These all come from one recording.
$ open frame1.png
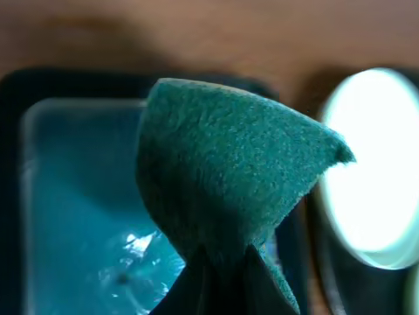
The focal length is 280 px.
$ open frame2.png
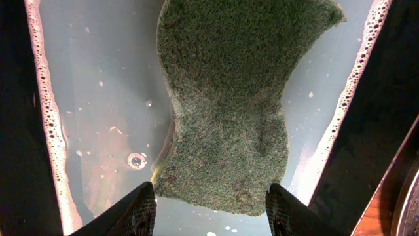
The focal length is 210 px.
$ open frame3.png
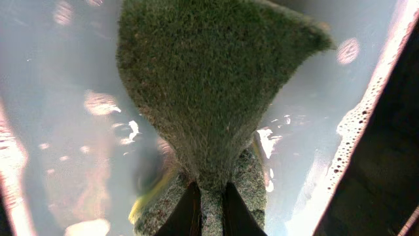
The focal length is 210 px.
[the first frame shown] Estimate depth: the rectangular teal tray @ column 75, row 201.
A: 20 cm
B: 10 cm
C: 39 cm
A
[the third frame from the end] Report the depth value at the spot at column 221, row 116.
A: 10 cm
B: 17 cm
A
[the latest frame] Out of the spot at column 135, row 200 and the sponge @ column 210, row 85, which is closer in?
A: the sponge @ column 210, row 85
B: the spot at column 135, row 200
A
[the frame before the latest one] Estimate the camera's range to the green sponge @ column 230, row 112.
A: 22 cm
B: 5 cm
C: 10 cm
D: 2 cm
C
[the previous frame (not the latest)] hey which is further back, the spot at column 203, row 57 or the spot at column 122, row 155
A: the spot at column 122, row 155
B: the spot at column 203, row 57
A
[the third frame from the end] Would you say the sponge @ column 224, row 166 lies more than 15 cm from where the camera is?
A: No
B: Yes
A
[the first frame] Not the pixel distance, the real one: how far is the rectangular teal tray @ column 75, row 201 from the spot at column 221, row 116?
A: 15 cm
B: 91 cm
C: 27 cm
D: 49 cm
A
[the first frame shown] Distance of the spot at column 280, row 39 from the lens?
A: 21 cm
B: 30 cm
B
